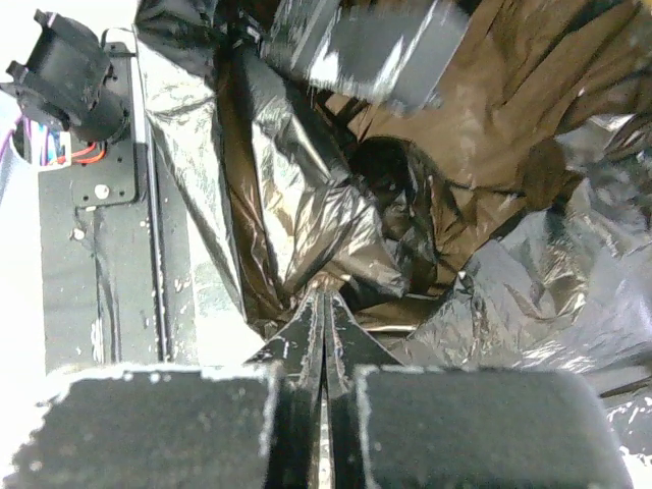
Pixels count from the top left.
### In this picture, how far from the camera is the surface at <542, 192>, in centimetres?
Estimated at 21.1 centimetres.

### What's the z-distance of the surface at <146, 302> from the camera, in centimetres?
43.7 centimetres, roughly.

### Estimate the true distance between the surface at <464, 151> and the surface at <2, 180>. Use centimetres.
About 50.1 centimetres.

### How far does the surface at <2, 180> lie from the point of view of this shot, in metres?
Roughly 0.452 metres from the viewpoint.

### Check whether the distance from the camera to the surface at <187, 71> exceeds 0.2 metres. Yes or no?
no

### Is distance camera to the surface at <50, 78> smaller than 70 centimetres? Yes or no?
yes

